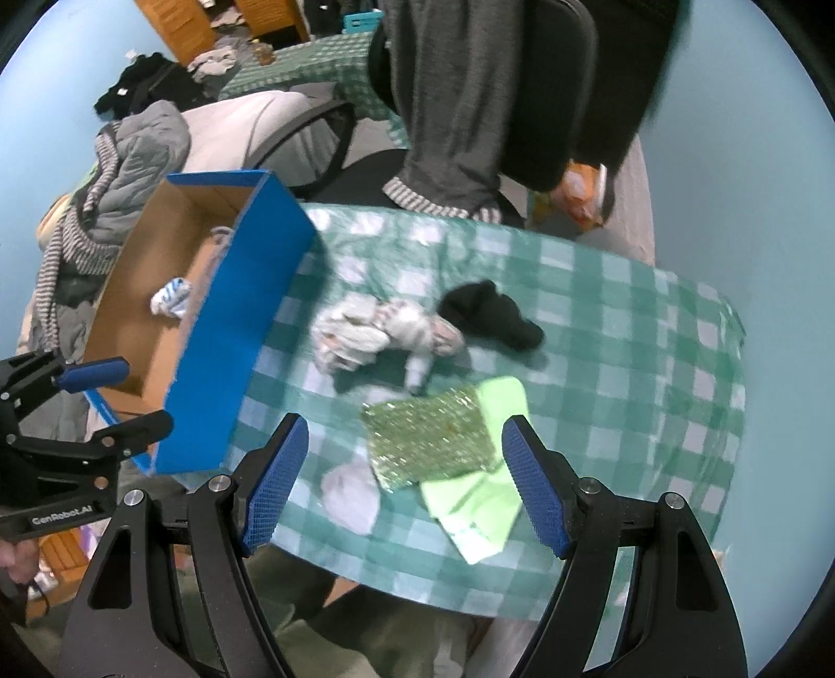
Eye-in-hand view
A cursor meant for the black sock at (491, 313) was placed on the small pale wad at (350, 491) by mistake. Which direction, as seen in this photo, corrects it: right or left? Right
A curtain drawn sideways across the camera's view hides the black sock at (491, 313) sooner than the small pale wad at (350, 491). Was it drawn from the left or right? Right
